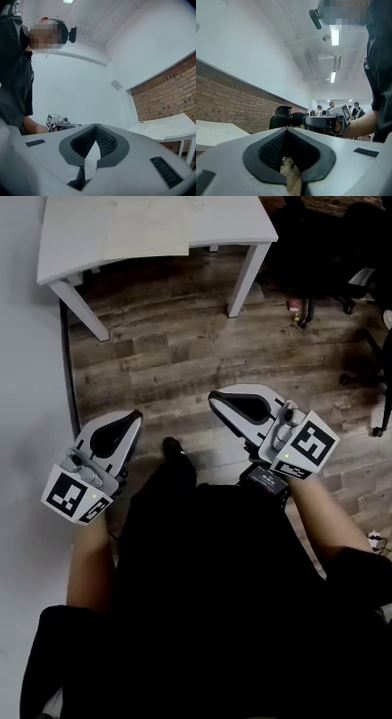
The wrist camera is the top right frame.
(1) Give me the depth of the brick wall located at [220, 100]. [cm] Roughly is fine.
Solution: 76 centimeters
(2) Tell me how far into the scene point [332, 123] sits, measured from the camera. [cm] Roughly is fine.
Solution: 23 centimeters
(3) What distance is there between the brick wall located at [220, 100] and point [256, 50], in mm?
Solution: 1029 millimeters
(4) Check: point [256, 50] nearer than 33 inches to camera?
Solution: nope
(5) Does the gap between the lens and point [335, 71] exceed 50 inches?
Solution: yep
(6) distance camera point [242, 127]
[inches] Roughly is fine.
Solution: 43 inches
